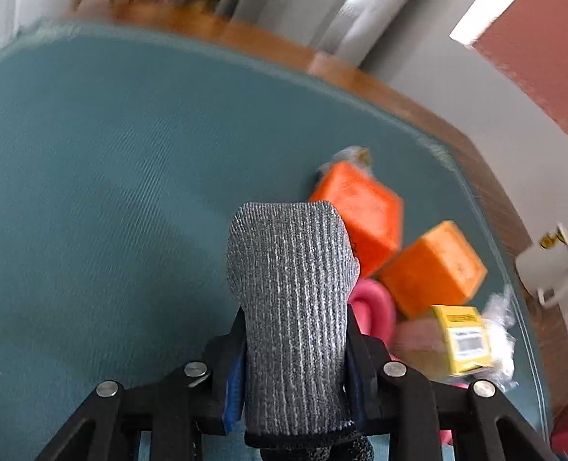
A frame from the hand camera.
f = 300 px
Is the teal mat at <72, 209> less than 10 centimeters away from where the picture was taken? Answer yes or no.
no

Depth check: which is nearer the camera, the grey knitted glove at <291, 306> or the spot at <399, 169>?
the grey knitted glove at <291, 306>

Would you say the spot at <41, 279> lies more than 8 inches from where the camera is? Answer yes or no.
no

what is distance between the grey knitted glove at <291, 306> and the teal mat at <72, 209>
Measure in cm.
14.9 centimeters

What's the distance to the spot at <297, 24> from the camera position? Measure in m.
1.036 meters

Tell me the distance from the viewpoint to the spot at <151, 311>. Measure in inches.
5.5 inches

